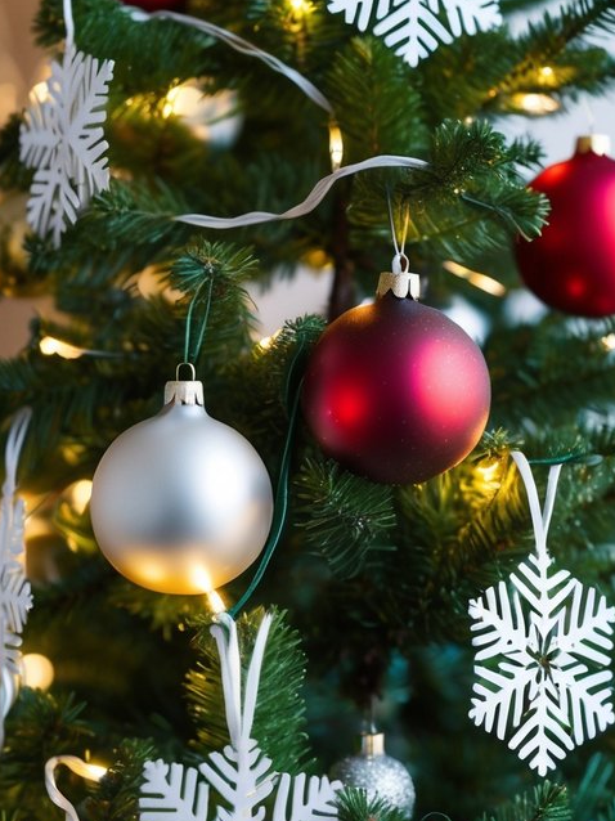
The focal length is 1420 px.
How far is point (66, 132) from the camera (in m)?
0.739
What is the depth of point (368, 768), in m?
0.722
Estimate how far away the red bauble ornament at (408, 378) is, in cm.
64.7
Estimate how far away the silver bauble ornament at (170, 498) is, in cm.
64.7
